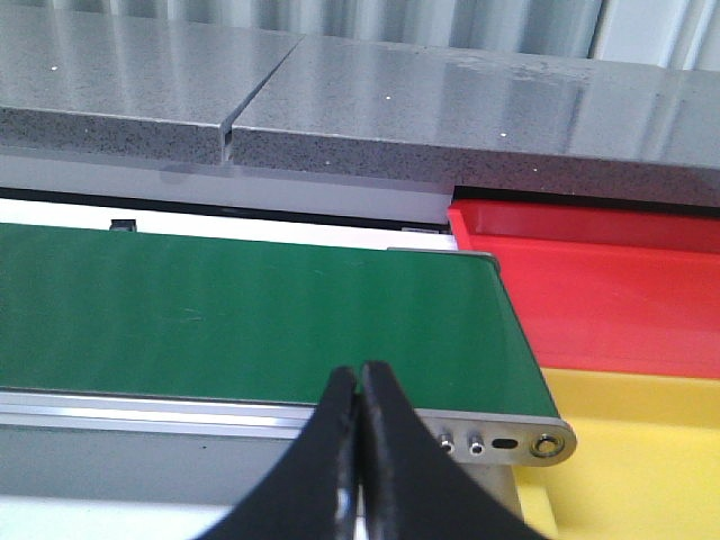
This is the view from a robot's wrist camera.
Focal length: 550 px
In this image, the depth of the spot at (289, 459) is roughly 7.9 cm.
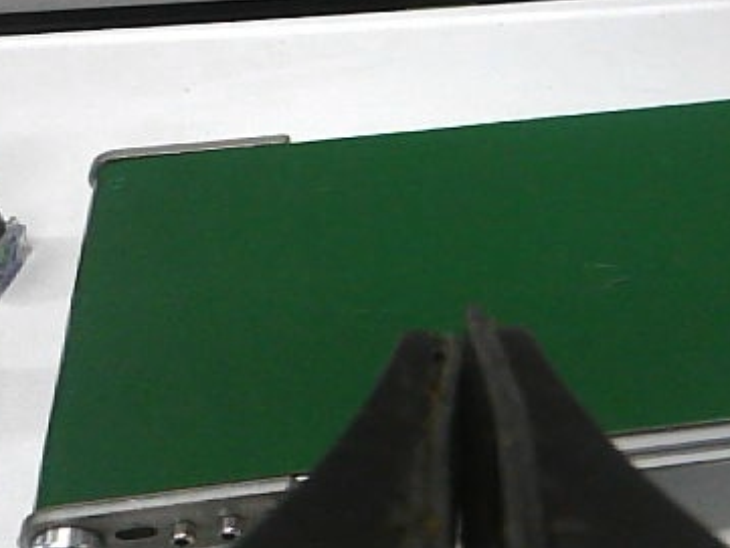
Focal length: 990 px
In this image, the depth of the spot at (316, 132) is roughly 51.5 cm.
